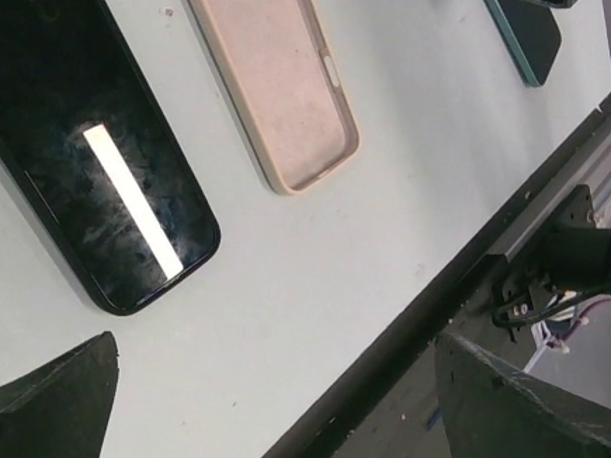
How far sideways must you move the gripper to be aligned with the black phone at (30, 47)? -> 10.3 cm to the left to line up with the black phone at (30, 47).
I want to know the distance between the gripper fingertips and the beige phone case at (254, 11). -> Approximately 23.2 cm.
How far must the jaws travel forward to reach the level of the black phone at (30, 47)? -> That'd be 14.0 cm.
